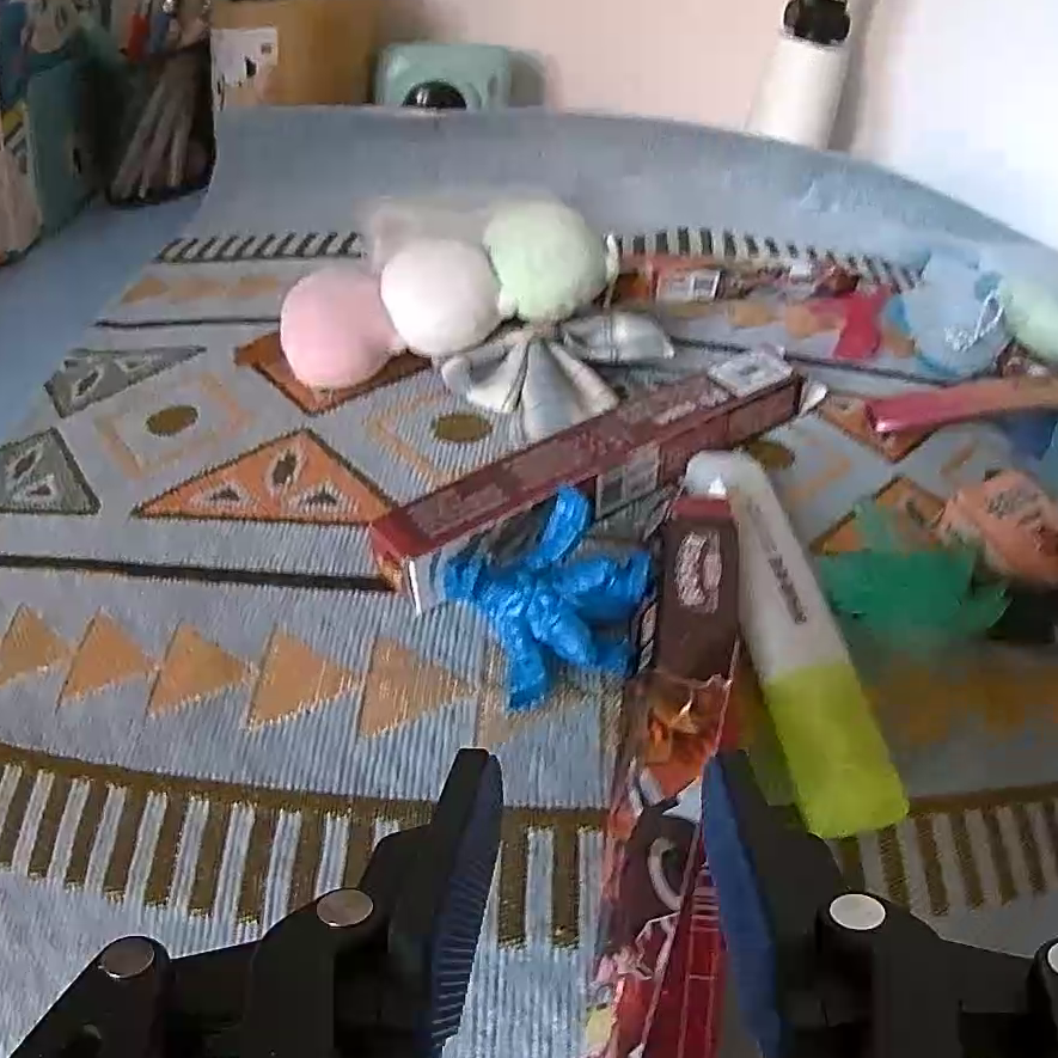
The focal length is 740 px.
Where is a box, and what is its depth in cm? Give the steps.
Pixel: (640, 446)
Endpoints: (567, 428), (611, 513)
Size in pixels = sqrt((611 - 567)^2 + (513 - 428)^2) = 96 px
Real size ≈ 2.5 cm
Distance from the camera = focal length * real size / size in pixels = 740 * 2.5 / 96 = 19.3 cm
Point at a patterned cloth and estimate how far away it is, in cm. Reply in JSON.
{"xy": [148, 695], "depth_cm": 14.5}
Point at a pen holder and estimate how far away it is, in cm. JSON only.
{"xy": [156, 106], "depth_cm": 29.2}
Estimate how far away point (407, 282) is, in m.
0.211
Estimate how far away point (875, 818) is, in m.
0.137
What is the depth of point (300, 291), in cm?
21.3
